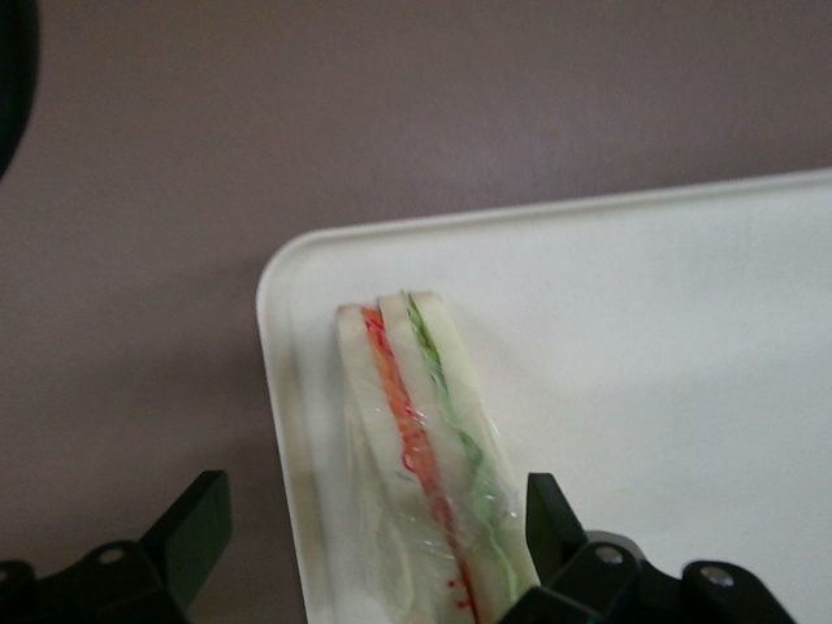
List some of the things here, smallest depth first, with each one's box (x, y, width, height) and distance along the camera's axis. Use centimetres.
- wrapped sandwich: [338, 294, 200, 330]; 16.4 cm
- white tray: [257, 170, 575, 454]; 23.9 cm

